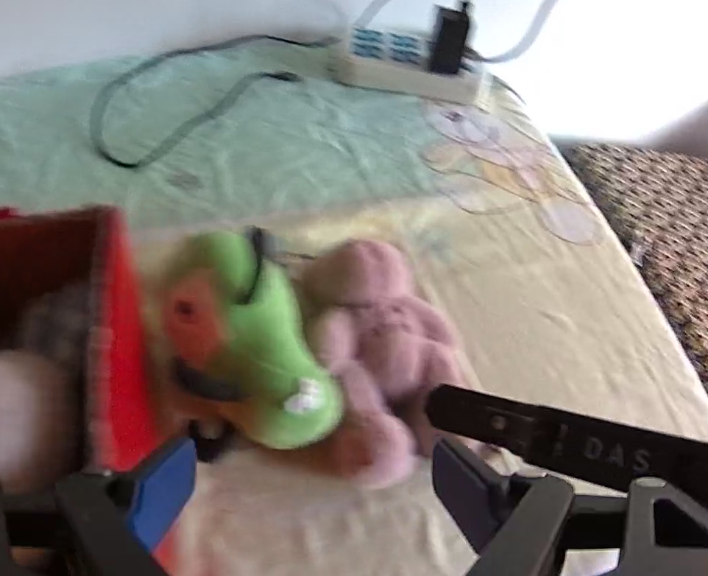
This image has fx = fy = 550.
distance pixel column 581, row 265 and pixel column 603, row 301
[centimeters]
3.9
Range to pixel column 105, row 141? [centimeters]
45.2
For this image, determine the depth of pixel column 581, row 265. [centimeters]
43.5
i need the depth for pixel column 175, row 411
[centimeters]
29.8
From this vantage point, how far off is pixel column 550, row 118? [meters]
0.795
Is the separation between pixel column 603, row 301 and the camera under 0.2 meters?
no
